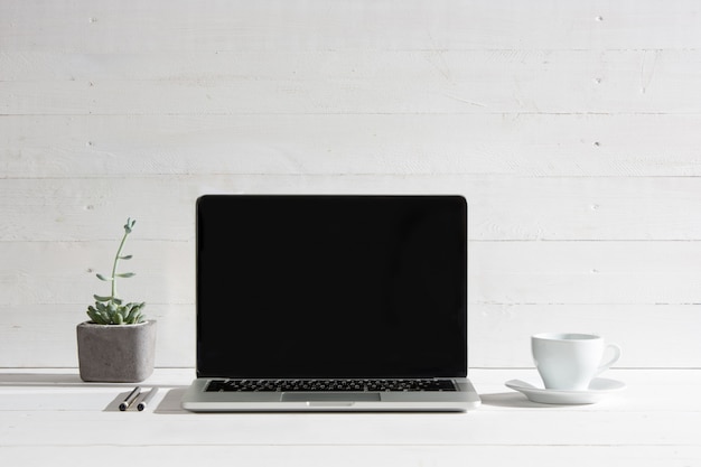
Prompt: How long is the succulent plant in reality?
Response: Best guess, 0.13 m.

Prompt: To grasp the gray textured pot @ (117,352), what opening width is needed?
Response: Close to 0.09 m.

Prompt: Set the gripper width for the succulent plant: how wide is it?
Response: The succulent plant: about 0.06 m.

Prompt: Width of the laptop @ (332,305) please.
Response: Close to 0.32 m.

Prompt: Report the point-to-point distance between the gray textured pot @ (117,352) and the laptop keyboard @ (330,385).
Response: Roughly 0.27 m in a straight line.

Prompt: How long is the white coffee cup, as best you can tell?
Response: About 0.10 m, I think.

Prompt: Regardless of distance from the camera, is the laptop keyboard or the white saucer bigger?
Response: The laptop keyboard is the bigger object.

